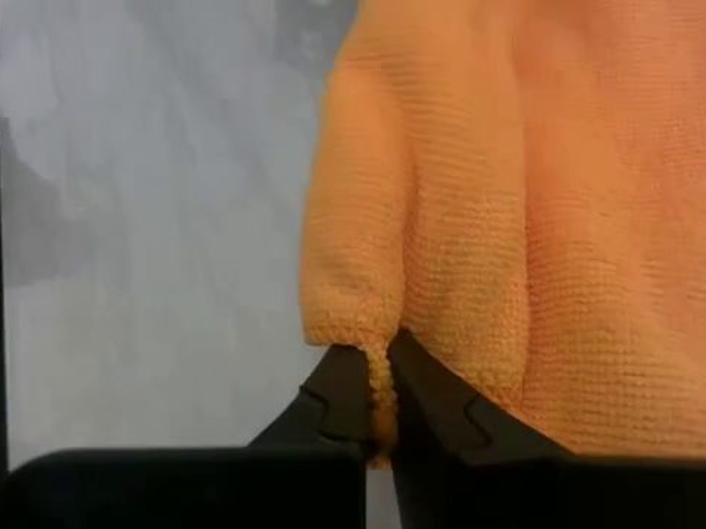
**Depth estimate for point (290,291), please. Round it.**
14 cm

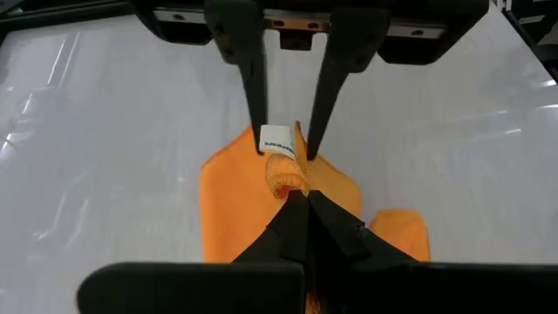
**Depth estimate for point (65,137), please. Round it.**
34 cm

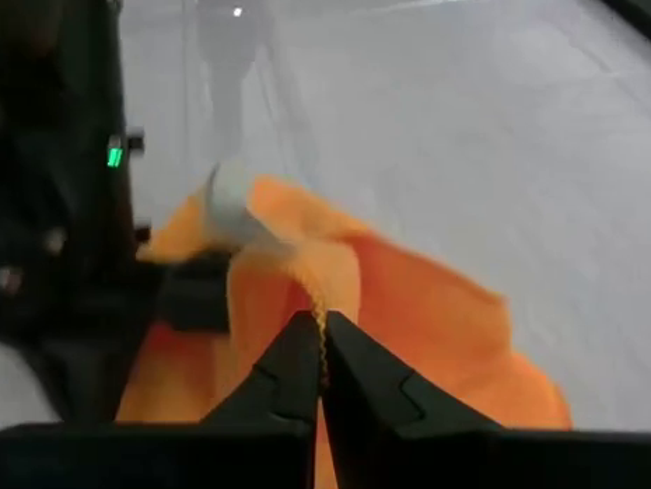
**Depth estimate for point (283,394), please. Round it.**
6 cm

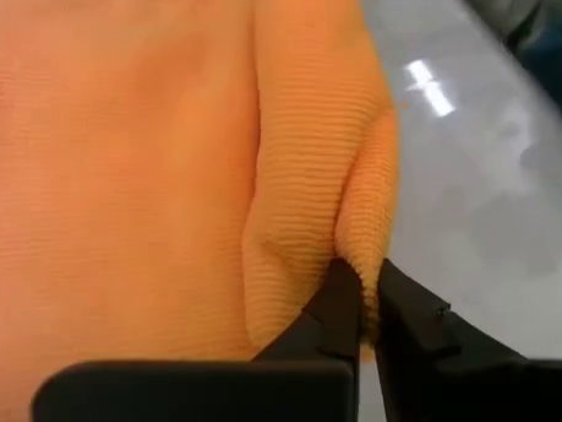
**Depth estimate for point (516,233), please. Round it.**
16 cm

